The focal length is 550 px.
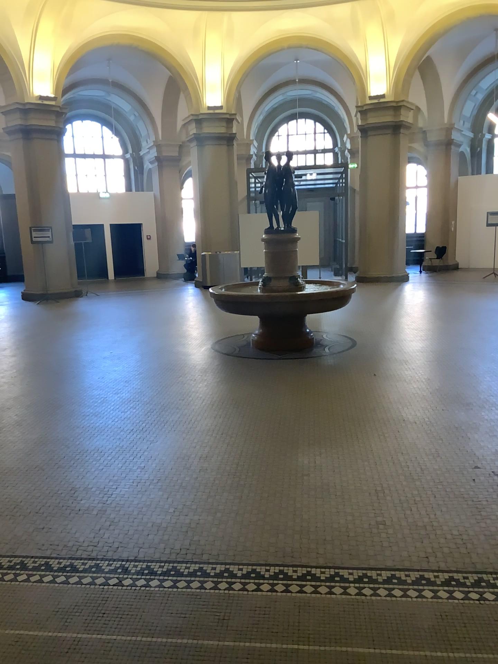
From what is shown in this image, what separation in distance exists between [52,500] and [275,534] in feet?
4.47

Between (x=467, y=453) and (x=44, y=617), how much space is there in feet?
8.90

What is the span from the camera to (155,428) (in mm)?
4363

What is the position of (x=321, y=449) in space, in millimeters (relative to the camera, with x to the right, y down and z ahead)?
(518, 871, 3867)

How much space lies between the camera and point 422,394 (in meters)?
4.93

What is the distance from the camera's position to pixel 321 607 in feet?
7.38

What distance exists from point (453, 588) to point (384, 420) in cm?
208

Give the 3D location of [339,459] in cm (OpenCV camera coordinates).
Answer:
(62, 90, 369)

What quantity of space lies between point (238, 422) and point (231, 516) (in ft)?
4.79

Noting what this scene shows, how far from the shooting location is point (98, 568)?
2.56m

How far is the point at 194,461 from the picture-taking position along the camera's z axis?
3.72 meters

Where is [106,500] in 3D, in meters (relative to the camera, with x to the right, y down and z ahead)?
(-0.83, 1.03, 3.21)

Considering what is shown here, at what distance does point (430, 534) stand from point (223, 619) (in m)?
1.15

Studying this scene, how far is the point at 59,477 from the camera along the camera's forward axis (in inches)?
139

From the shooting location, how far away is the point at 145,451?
391 cm

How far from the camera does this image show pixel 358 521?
2.89m

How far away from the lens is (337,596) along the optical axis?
2305 millimetres
